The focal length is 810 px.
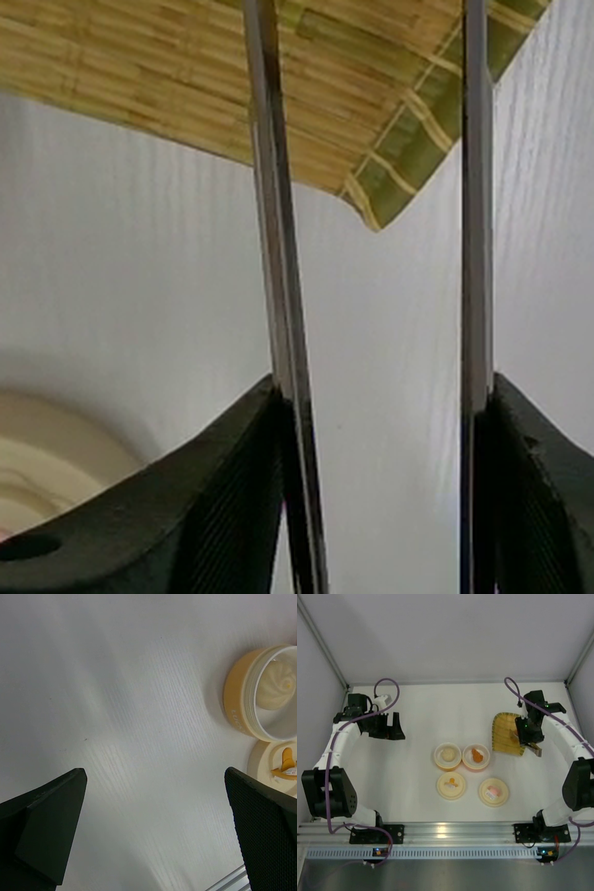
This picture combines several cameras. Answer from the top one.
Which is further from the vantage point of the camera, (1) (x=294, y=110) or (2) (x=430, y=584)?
(2) (x=430, y=584)

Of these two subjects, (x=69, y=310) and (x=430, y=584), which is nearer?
(x=69, y=310)

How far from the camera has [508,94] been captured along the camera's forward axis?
0.735 feet

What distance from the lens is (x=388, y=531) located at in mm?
326

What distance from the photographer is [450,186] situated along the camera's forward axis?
0.241 m

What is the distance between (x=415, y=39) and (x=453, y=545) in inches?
8.50

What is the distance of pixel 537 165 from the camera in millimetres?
236

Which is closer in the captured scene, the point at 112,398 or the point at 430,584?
the point at 112,398

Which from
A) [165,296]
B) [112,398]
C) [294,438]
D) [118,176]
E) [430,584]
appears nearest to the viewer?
[294,438]

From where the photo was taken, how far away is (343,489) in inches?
12.36

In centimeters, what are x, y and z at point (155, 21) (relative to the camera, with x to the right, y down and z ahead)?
(-3.4, -6.7, 20.0)

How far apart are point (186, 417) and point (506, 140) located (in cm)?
14.9

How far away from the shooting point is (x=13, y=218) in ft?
0.843

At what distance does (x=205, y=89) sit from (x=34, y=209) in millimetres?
78

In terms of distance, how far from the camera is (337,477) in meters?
0.311

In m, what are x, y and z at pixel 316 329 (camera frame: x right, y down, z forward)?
(0.007, 0.011, 0.273)

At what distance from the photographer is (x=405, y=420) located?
29.3cm

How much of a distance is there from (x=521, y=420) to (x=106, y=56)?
0.143 m

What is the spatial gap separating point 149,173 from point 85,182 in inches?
0.76

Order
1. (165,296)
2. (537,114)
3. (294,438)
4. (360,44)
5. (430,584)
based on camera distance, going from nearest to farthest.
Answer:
(294,438), (360,44), (537,114), (165,296), (430,584)

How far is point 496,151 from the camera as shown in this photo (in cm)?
23.4

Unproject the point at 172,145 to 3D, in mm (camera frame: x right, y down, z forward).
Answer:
(-36, -44, 240)

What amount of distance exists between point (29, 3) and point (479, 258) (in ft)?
0.475
